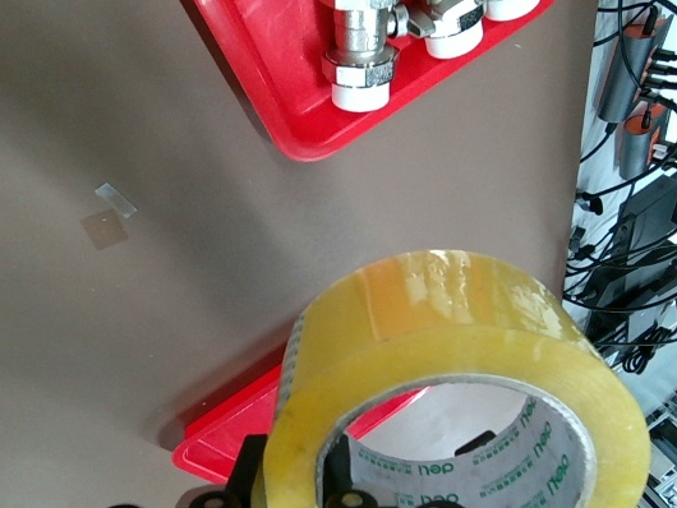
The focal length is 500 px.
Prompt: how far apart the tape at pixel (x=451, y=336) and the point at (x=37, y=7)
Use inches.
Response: 11.0 inches

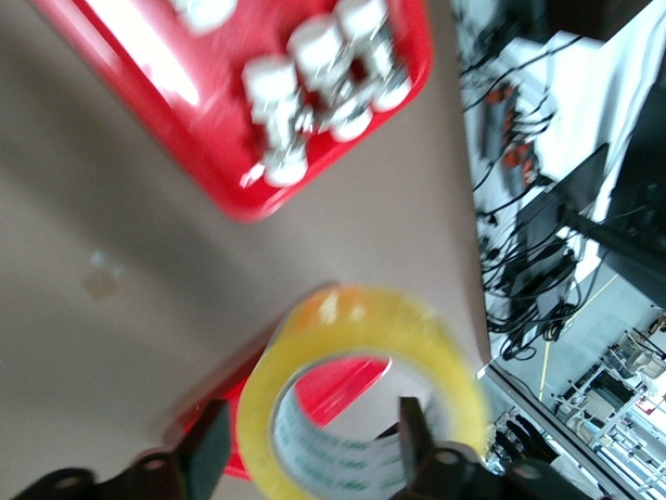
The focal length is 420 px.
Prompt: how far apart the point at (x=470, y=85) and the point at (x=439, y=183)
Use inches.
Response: 5.5 inches

